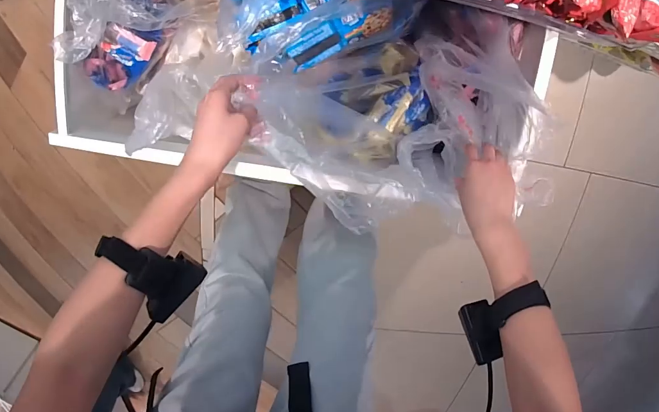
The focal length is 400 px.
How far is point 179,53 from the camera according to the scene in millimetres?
578

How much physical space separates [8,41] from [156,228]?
3.627ft

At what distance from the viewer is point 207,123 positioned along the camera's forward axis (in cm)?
34.7

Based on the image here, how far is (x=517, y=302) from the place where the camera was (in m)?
0.350

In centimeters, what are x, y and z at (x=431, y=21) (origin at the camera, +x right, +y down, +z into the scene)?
(16.1, -28.7, 55.7)

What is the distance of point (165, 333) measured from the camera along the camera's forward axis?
55.04 inches

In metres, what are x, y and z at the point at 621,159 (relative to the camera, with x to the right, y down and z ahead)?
(0.871, -0.118, 0.938)

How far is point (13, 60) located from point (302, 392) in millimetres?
1202

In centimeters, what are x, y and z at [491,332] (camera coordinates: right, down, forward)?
(16.4, 13.1, 36.5)

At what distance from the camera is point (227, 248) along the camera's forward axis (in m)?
0.641

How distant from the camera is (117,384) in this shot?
1.273 metres

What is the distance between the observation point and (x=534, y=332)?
1.036ft

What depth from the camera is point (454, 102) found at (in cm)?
51.3

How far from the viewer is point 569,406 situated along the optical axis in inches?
10.02
